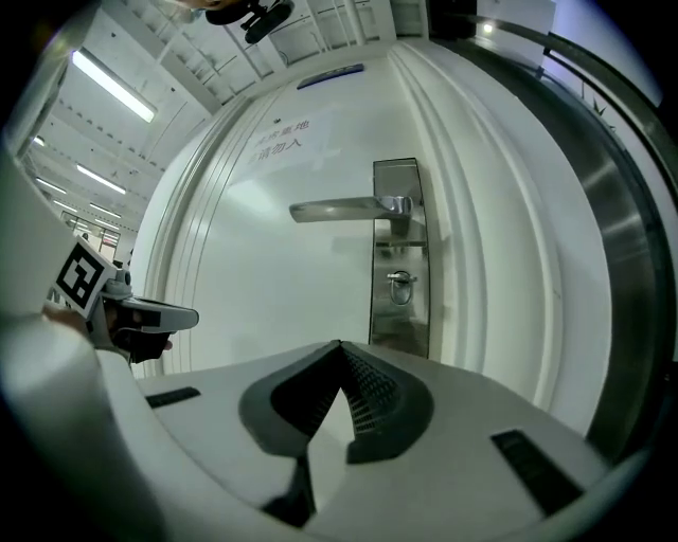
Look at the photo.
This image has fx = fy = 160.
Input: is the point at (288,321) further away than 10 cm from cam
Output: yes
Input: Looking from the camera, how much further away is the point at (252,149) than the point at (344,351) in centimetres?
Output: 30.9 cm
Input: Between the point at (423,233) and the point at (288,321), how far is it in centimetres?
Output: 22.6 cm
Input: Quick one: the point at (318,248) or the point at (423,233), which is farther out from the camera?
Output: the point at (318,248)
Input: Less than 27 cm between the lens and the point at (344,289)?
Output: yes
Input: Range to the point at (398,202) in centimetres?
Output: 15.1 cm
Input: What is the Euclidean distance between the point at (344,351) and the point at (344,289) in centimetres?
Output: 11.7 cm
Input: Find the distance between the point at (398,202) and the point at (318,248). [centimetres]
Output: 13.5 cm
